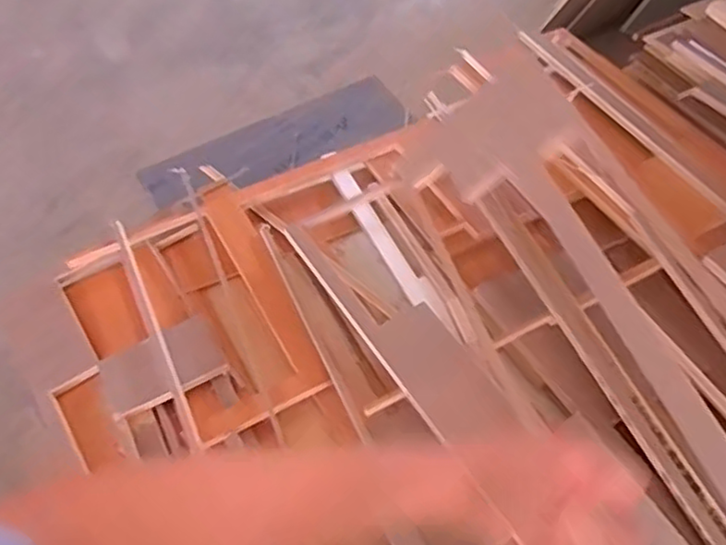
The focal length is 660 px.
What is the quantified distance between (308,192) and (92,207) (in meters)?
1.01

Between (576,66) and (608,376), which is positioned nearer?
(608,376)

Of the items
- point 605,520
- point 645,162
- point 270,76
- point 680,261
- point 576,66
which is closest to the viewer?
point 605,520

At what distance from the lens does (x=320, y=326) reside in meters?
1.11

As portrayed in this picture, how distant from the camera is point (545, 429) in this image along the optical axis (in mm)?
992

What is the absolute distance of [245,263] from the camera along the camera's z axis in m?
1.20

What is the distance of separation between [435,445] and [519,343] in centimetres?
21.5

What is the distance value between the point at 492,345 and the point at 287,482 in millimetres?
744

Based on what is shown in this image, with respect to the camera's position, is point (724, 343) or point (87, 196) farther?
point (87, 196)

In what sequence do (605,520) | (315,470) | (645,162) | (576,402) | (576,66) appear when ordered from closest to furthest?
1. (315,470)
2. (605,520)
3. (576,402)
4. (645,162)
5. (576,66)

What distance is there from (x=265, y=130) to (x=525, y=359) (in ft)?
2.74

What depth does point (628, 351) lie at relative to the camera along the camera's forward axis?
1.02 metres

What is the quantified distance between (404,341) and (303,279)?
222mm

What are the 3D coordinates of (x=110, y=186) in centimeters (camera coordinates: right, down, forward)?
(-77.9, -26.5, 203.5)

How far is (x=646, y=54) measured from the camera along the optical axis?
159.2cm

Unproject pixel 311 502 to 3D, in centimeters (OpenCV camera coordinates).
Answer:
(-2.7, 12.3, 34.9)

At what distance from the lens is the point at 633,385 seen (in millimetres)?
988

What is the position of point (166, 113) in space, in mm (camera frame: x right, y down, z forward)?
(-672, -545, 2263)

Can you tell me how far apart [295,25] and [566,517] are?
2.01 m

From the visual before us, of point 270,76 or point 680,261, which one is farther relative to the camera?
point 270,76

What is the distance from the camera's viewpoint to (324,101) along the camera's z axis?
61.33 inches

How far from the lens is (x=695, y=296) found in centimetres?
112.2

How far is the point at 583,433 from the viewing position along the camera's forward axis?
3.187ft
